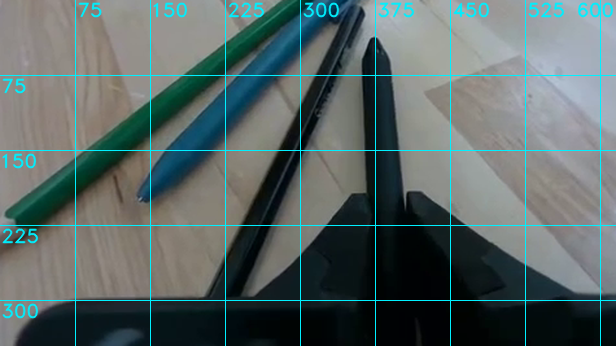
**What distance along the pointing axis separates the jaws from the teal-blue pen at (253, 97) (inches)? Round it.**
~1in.

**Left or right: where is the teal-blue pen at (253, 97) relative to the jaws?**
Left.

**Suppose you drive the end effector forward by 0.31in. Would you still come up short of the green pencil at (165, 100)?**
Yep.

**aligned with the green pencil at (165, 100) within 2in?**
Nope.

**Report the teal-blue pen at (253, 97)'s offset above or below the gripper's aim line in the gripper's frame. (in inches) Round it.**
1in up.

